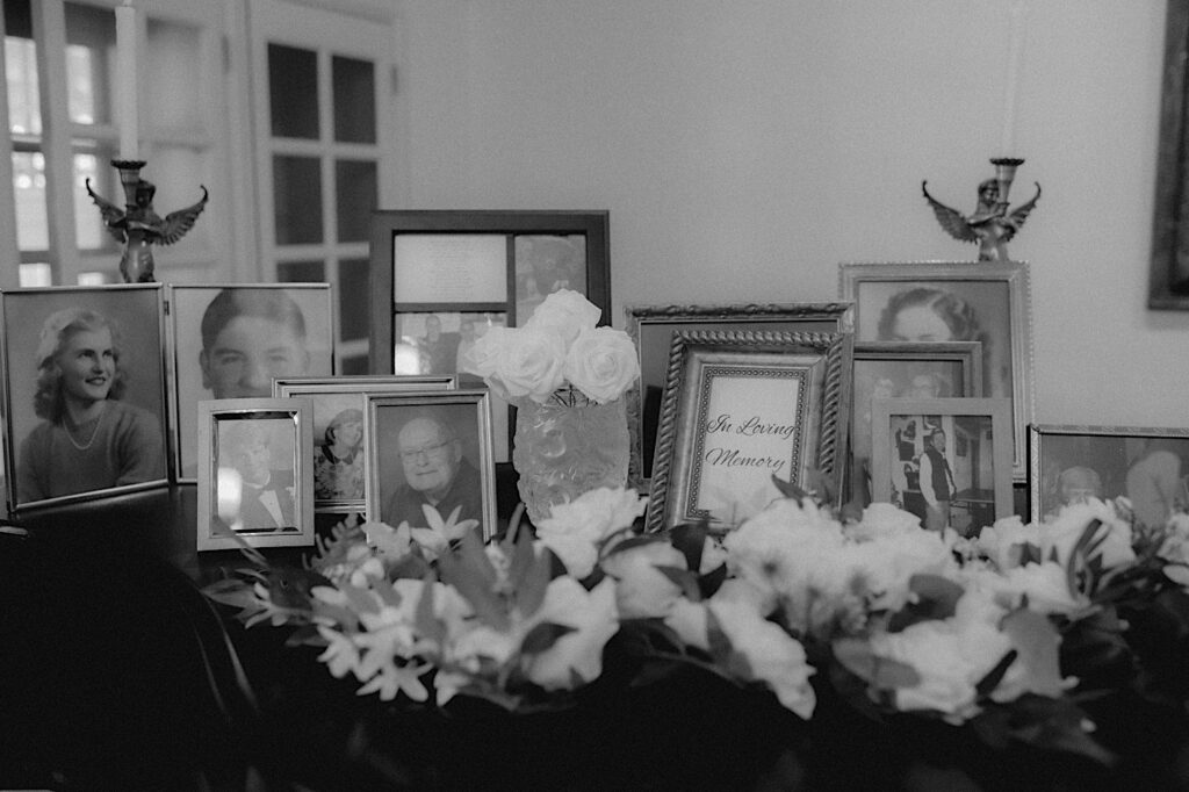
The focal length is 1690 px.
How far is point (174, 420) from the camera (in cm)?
196.7
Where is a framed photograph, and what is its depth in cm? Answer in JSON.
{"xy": [475, 283], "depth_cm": 205.2}
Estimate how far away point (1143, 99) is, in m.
2.420
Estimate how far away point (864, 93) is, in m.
2.691
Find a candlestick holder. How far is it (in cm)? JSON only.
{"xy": [987, 213], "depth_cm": 198.3}
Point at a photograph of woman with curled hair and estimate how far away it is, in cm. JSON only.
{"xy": [85, 414], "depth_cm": 188.7}
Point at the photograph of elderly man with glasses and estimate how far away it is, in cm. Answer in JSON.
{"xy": [433, 475], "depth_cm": 173.0}
